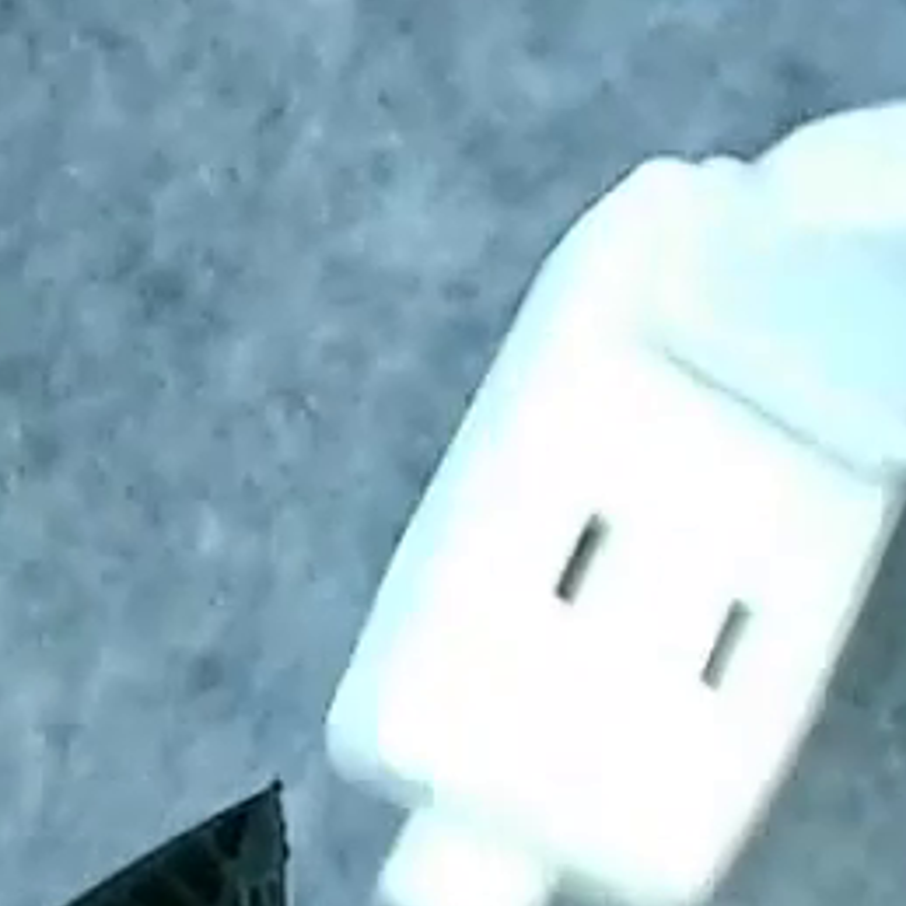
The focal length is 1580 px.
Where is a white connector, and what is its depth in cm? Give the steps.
Position in the image: (638, 557)
Endpoints: (544, 263), (901, 503)
Size in pixels = √((901 - 544)² + (503 - 263)²) = 430 px
Real size ≈ 3.1 cm
Depth = focal length · real size / size in pixels = 1580 · 3.1 / 430 = 11.4 cm
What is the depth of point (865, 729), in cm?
14.8
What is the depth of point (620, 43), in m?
0.120
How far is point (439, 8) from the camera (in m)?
0.118
